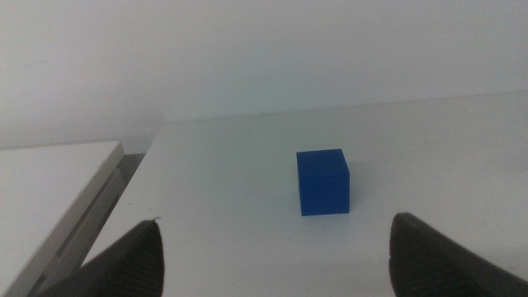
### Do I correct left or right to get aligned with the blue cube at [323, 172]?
Going by the photo, right.

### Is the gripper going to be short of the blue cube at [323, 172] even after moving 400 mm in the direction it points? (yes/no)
No.

